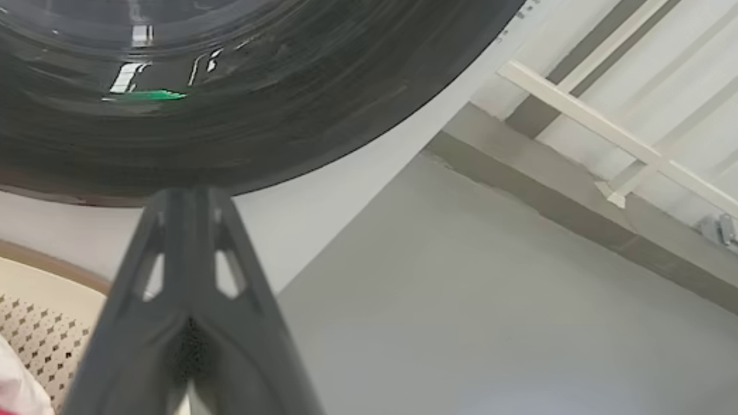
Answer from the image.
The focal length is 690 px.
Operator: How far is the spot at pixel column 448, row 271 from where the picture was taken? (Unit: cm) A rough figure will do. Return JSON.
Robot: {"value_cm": 137}
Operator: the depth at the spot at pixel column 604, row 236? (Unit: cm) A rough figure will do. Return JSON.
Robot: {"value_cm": 204}
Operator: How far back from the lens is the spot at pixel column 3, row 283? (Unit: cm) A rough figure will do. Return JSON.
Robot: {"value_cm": 52}
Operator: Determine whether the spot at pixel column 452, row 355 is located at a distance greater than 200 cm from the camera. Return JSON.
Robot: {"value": false}
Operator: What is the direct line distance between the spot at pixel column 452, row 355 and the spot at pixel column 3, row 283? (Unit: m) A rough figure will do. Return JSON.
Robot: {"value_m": 0.79}
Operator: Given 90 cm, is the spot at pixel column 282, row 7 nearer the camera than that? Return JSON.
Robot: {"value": true}
